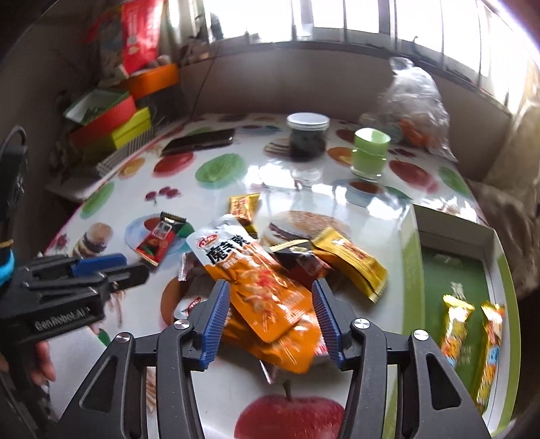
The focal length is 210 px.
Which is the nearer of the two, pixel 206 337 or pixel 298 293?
pixel 206 337

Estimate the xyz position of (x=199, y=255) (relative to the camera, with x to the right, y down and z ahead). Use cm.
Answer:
(-6.1, 2.2, 17.4)

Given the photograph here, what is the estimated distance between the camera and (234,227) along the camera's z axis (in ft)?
0.65

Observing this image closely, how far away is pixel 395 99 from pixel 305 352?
18.29 inches

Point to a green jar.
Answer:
(369, 152)

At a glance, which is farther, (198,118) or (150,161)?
(198,118)

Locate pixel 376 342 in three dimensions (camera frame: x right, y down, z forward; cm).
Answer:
(4.1, 4.3, 6.3)

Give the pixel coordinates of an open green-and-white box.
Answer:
(455, 236)

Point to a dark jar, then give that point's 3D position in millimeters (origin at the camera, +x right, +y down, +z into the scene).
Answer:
(307, 138), at (62, -148, 310)

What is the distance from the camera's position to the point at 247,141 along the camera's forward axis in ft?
1.26

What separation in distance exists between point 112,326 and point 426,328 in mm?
298

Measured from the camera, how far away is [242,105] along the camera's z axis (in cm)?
54.5

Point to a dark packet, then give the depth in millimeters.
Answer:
[303,263], 163 millimeters

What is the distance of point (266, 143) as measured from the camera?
14.68 inches

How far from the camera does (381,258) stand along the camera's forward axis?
0.19 m

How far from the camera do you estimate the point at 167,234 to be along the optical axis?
0.21m

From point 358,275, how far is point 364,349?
10.5 cm

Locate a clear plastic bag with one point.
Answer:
(415, 101)

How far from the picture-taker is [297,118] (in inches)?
12.08

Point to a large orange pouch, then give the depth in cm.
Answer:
(270, 297), 15.0 cm

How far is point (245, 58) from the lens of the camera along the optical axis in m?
0.45

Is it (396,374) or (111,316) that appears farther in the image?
(111,316)

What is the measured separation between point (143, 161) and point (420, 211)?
19.99 inches
